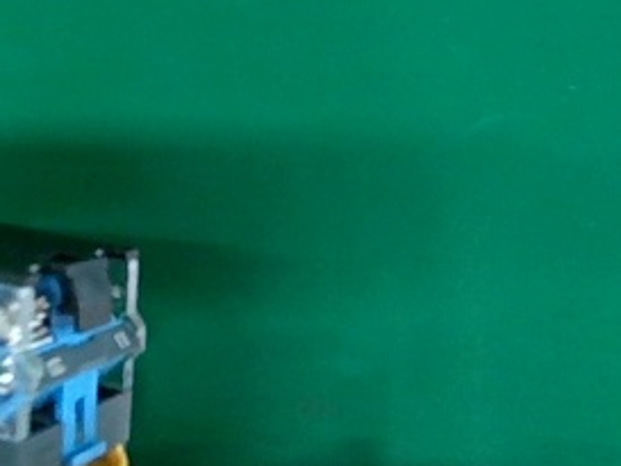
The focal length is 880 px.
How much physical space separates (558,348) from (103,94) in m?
0.10

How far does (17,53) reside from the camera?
14.4 cm

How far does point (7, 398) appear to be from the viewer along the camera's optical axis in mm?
121

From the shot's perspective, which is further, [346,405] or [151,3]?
[346,405]

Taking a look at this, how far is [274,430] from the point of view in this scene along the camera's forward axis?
0.17m

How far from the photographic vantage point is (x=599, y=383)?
171 millimetres

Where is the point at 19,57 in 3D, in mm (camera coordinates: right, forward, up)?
(-50, 145, 30)

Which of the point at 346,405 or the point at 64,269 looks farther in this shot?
the point at 346,405

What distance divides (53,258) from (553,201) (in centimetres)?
8.9

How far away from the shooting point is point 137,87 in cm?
14.8

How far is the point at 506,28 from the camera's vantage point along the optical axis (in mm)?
154

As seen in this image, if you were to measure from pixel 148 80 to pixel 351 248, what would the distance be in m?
0.05

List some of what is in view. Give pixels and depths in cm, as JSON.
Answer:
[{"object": "yellow-capped button", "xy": [3, 433], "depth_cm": 12.1}]

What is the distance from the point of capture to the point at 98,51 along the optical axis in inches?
5.76

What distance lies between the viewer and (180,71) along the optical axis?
0.15 meters

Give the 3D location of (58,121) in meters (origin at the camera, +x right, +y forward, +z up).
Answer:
(-0.044, 0.148, 0.019)

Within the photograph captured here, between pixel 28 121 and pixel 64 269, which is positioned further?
pixel 28 121
